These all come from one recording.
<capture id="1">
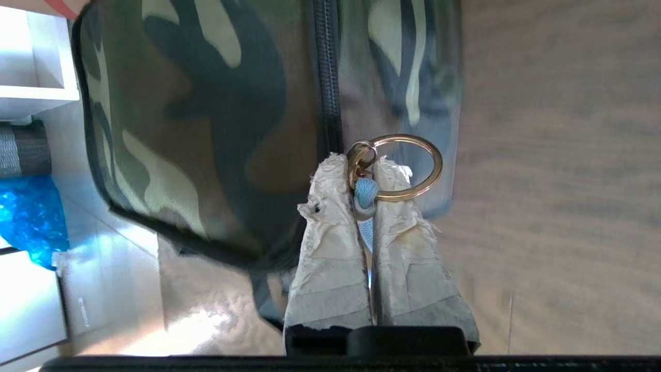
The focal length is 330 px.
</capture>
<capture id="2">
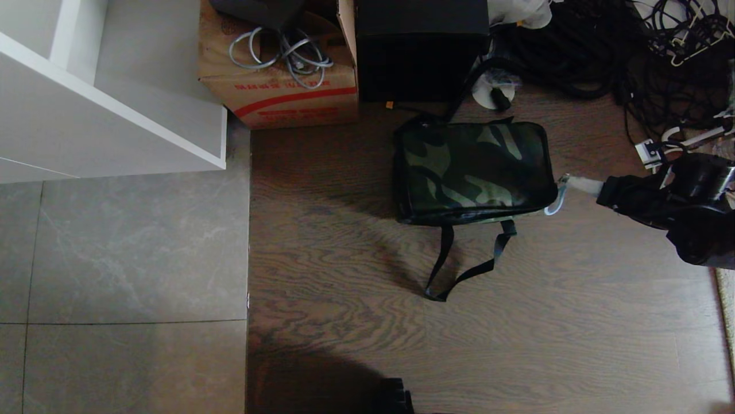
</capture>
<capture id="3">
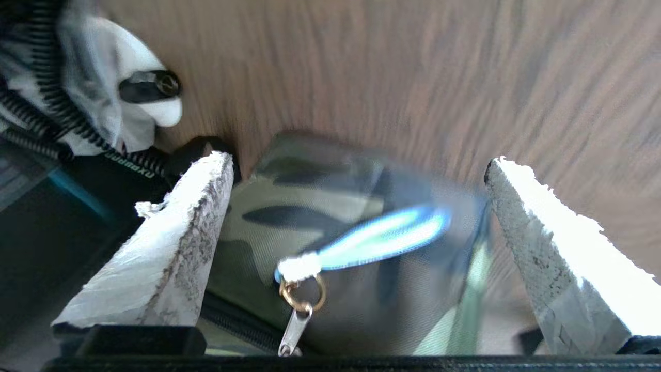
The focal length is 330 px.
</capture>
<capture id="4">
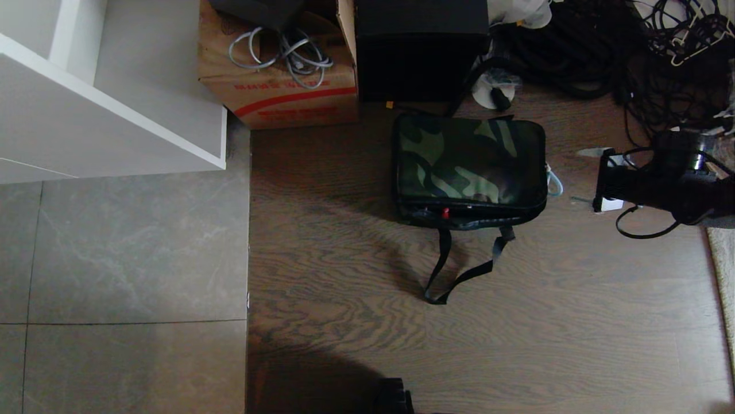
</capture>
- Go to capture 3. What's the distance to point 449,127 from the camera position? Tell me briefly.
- Looks like 0.231 meters.
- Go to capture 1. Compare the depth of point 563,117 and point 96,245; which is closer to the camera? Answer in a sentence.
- That's point 563,117.
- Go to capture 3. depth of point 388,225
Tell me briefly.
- About 0.220 meters from the camera.
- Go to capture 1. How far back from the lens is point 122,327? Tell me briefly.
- Close to 1.098 meters.
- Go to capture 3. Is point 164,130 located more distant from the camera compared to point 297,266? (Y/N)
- Y
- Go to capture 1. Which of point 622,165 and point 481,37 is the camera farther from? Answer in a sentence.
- Point 481,37 is deeper.
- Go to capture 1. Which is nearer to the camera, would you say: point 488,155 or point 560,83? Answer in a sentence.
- Point 560,83 is nearer.
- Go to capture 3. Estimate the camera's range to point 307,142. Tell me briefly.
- Approximately 0.273 meters.
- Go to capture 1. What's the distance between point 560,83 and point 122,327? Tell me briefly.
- ~1.329 meters
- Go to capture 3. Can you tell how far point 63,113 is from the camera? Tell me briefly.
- Around 0.341 meters.
